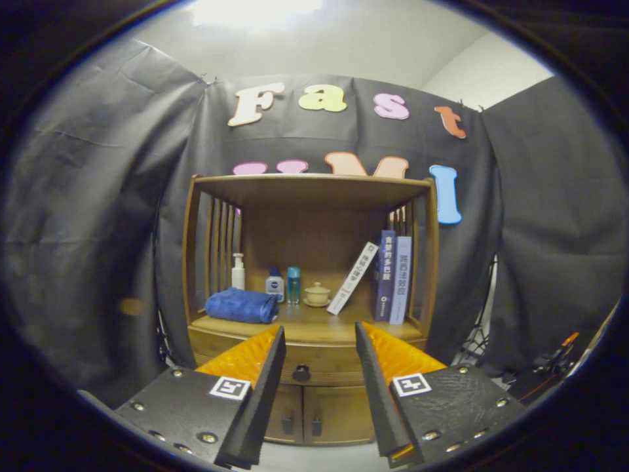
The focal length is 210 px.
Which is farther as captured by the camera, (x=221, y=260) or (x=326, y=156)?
(x=326, y=156)

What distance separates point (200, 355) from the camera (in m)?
0.382

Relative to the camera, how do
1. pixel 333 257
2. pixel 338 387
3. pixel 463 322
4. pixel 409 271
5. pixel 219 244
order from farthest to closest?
pixel 463 322 → pixel 333 257 → pixel 219 244 → pixel 409 271 → pixel 338 387

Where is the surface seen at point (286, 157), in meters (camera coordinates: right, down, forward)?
(-0.116, -0.373, 0.825)

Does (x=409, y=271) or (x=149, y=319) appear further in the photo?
(x=149, y=319)

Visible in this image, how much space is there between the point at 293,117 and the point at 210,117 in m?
0.430

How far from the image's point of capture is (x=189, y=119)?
80.0 centimetres

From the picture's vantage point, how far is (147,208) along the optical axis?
2.203ft

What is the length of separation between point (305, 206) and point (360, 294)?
1.312ft

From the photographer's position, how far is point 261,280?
0.752m

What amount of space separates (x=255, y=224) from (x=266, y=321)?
1.408ft

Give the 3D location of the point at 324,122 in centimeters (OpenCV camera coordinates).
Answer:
(4.0, -58.6, 83.5)

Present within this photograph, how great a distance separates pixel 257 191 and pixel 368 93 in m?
0.885

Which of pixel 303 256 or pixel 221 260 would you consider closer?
pixel 221 260

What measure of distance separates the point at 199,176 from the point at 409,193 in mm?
522

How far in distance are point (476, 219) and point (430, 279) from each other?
2.244 feet

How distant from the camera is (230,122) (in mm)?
853

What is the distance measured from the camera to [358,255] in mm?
752

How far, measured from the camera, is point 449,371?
2.31 inches

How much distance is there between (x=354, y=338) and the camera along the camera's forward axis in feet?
1.317

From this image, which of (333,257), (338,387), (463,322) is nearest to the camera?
(338,387)

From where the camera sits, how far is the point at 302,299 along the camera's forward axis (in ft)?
2.353

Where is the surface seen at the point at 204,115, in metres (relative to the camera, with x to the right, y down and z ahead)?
(-0.558, -0.706, 0.810)
